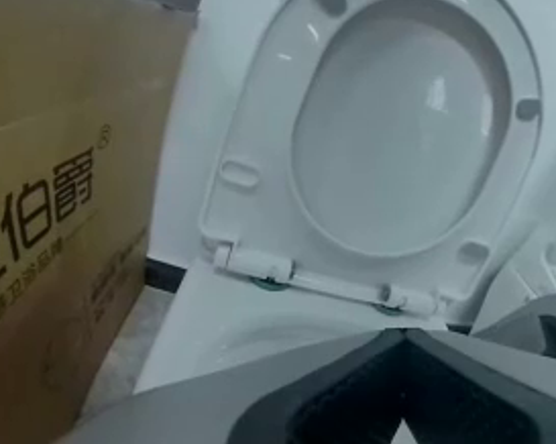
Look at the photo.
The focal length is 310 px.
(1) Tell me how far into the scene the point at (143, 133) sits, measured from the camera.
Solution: 550 millimeters.
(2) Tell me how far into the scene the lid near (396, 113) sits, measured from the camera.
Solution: 303 millimeters.
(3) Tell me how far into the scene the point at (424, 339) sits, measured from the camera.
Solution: 94 millimeters.
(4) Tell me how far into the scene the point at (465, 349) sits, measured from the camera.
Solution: 84 millimeters.
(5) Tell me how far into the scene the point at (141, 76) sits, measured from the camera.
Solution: 454 millimeters.
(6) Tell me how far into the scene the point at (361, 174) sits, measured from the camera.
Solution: 334 millimeters.
